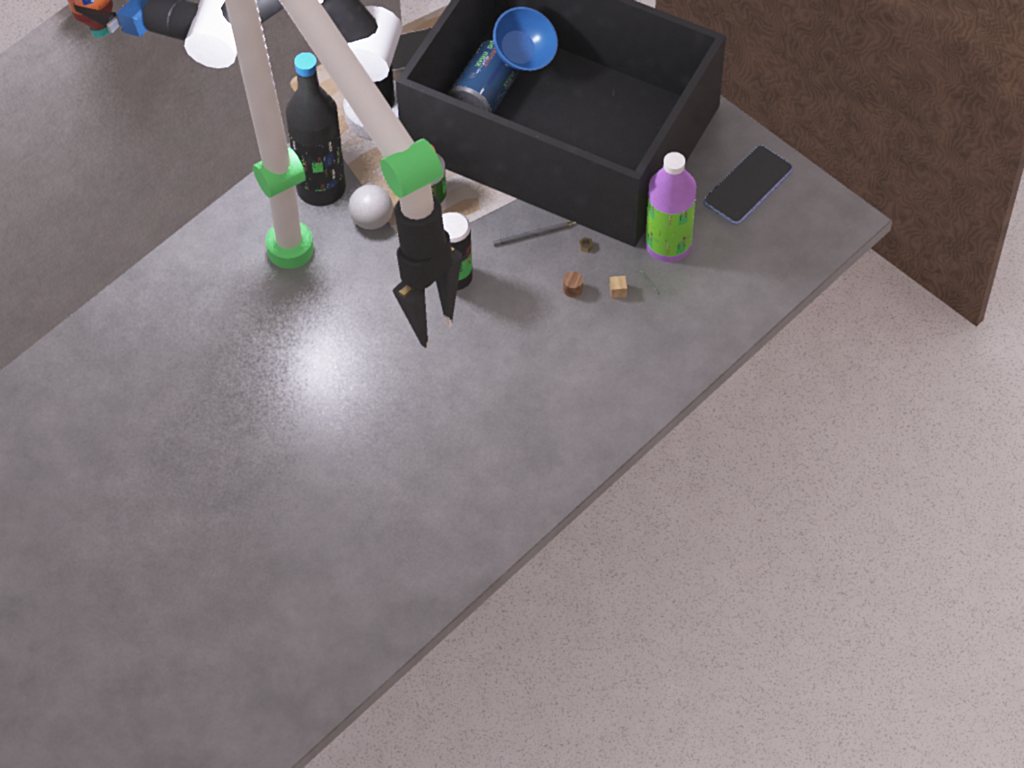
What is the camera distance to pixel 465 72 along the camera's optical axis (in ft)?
12.884

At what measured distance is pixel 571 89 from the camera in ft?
13.089

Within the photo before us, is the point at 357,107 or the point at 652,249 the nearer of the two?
the point at 357,107

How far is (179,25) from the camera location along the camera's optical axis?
375.1cm

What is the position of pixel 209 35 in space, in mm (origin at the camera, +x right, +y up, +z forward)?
(-437, 503, 3696)

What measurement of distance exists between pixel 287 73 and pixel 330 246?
731 millimetres

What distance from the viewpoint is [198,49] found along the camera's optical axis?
373.1 cm

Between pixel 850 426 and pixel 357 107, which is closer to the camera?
pixel 357 107

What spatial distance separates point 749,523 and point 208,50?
4.150 feet

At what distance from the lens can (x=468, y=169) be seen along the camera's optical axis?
3884 mm

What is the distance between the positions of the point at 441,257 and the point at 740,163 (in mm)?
842

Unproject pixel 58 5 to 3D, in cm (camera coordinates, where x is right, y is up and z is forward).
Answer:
(-87.7, 73.2, 494.9)

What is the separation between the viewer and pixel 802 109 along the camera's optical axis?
449.7 cm

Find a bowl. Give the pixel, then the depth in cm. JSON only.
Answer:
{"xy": [525, 39], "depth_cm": 395.1}

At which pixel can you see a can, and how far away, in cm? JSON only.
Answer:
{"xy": [484, 79], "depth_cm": 391.0}

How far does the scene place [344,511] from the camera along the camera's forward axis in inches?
141.82

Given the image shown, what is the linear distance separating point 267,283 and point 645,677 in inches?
36.84

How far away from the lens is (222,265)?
3.826 metres

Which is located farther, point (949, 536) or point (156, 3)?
point (949, 536)
